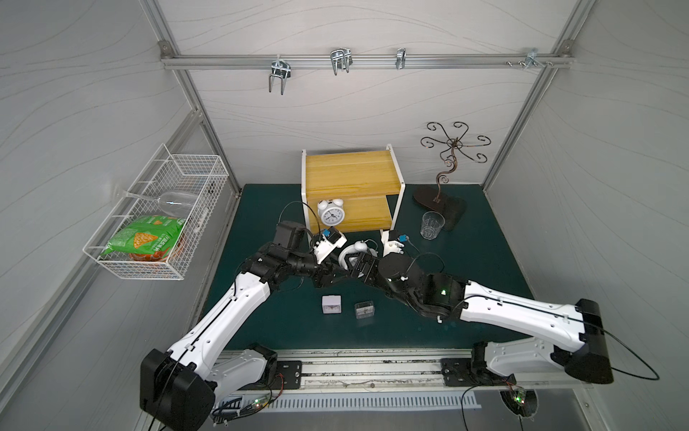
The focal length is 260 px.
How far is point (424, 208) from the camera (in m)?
1.151
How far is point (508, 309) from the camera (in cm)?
46.2
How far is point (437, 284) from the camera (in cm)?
51.3
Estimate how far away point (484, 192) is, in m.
1.277
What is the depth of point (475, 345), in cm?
69.4
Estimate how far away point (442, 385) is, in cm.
74.4
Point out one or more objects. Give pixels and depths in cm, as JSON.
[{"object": "round black fan", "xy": [524, 402], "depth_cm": 72.7}, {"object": "dark metal jewelry stand", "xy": [452, 209], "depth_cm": 100.6}, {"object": "aluminium base rail", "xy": [444, 370], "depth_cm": 75.3}, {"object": "clear drinking glass", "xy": [432, 221], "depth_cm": 106.2}]
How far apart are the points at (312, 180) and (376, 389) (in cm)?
62.0
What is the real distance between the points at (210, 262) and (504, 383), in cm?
107.0
